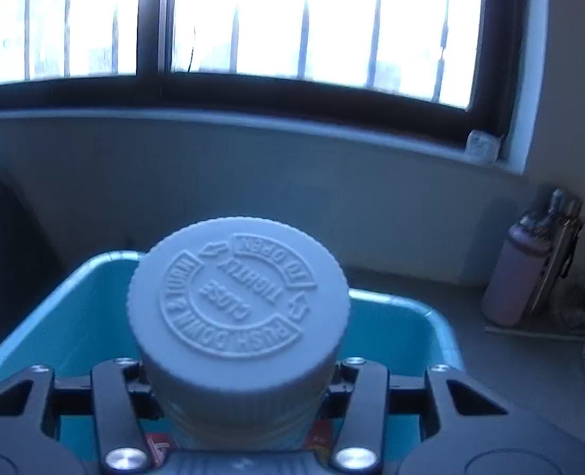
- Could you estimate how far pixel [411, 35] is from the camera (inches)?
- I'd say 28.5 inches.
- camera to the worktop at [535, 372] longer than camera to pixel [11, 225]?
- No
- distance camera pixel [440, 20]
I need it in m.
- The camera is 0.699 metres from pixel [440, 20].
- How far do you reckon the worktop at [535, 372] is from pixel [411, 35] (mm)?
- I'd say 683 millimetres.
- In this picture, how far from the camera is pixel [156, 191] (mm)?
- It's 727 millimetres away.
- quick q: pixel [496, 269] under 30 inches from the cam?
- Yes
